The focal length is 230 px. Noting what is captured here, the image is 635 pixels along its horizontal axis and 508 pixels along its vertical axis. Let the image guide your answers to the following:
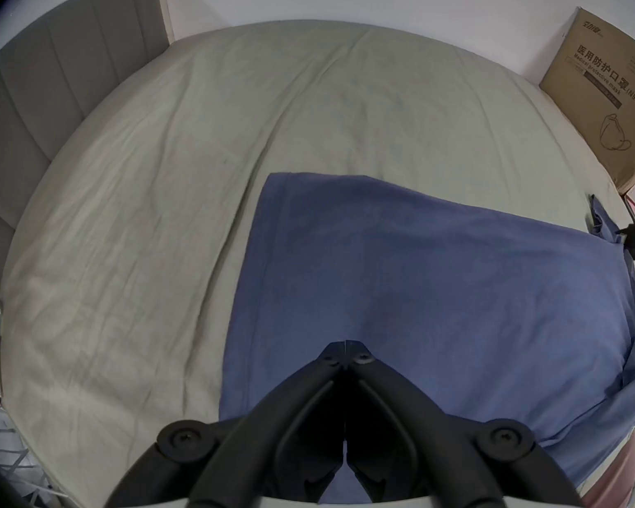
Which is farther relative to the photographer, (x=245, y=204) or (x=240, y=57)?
(x=240, y=57)

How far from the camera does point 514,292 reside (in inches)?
6.00

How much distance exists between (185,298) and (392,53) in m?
0.56

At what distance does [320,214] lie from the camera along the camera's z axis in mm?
177

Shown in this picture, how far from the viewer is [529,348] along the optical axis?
5.19 inches

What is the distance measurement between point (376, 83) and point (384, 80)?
0.082 ft

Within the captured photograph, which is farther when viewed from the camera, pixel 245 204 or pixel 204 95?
pixel 204 95

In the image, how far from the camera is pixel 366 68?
1.006ft

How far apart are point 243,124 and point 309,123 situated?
0.08 metres

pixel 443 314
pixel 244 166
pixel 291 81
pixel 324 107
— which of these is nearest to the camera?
pixel 443 314

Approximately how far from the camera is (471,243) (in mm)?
167

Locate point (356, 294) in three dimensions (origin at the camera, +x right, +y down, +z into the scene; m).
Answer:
(0.026, 0.027, 0.153)

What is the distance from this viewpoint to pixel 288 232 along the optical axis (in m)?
0.17

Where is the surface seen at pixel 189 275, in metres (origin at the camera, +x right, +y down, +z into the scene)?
(-0.096, 0.017, 0.160)

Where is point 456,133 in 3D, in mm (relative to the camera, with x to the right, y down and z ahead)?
(175, -156, 237)

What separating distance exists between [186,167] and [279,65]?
258mm

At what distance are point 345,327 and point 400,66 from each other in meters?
0.46

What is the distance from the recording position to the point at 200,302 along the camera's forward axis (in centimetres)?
15.2

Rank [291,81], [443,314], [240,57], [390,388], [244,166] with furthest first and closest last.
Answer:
[240,57] > [291,81] > [244,166] > [443,314] > [390,388]

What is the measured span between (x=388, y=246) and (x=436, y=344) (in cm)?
7.9

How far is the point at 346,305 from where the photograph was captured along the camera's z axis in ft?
0.49

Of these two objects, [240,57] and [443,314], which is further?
[240,57]

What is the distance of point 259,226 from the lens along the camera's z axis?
17.6cm
